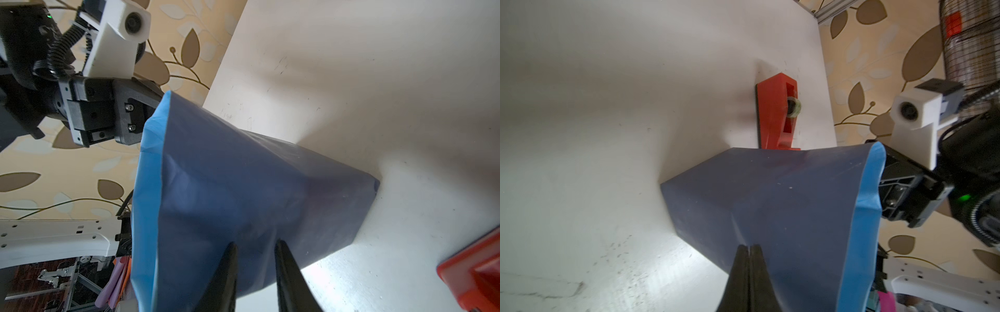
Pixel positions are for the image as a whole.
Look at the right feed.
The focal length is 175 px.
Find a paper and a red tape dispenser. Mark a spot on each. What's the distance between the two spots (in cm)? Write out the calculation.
Paper: at (783, 202), depth ~ 11.9 cm
Red tape dispenser: at (773, 116), depth ~ 33.2 cm
Gap across the image ~ 10.2 cm
Depth gap = 33.2 - 11.9 = 21.3 cm
Straight-line distance = sqrt(gap across the image**2 + depth gap**2) = sqrt(10.2**2 + 21.3**2) = 23.6 cm
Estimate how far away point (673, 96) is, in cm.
24.2
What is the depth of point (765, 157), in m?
0.204
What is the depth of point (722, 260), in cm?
15.2
